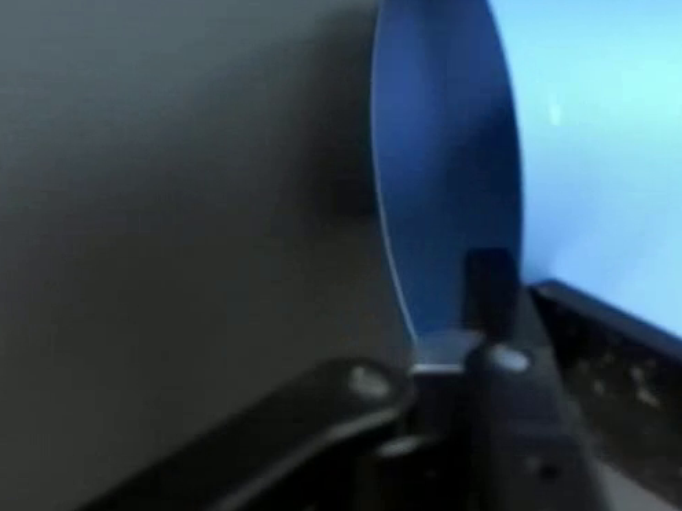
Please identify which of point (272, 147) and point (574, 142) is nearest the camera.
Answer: Point (574, 142).
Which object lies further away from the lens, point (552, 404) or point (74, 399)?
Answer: Point (74, 399).
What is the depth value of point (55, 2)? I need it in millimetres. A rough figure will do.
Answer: 213 mm.
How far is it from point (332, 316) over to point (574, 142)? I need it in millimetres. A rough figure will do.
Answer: 102 mm.
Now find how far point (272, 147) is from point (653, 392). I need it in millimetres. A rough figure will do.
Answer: 122 mm.
